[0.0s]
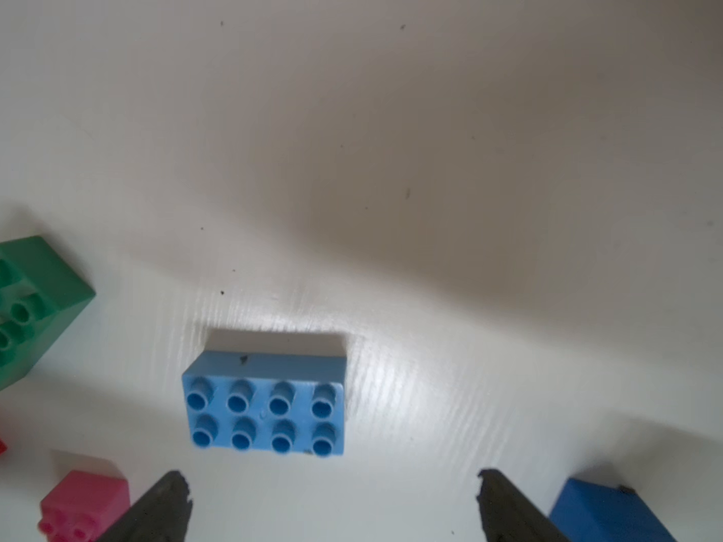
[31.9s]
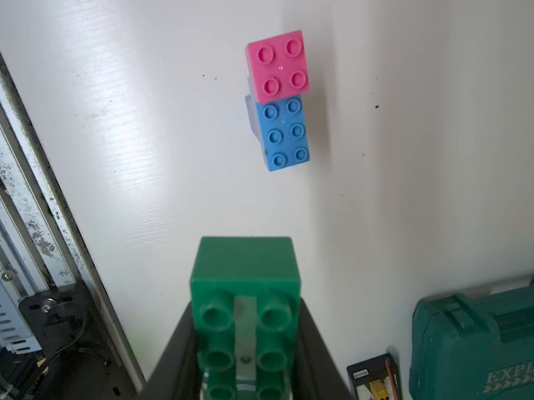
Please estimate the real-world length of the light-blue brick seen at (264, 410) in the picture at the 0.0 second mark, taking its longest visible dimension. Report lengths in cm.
6.2 cm
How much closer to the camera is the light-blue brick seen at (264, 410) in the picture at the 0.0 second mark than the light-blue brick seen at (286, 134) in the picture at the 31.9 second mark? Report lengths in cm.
4.6 cm
